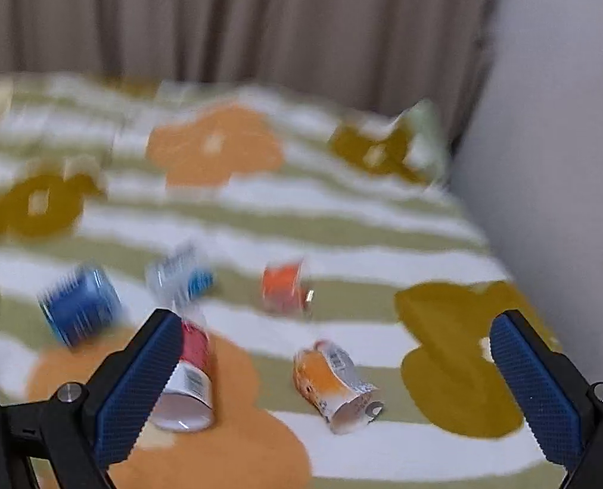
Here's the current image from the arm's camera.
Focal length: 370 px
the red cup at pixel (188, 381) depth value = 272 millimetres
camera proximity the spot at (325, 160) vs the orange printed cup at pixel (334, 384) = the orange printed cup at pixel (334, 384)
depth at the spot at (186, 150) = 657 millimetres
point-to-point distance the spot at (325, 160)–the red cup at pixel (188, 381) = 513 millimetres
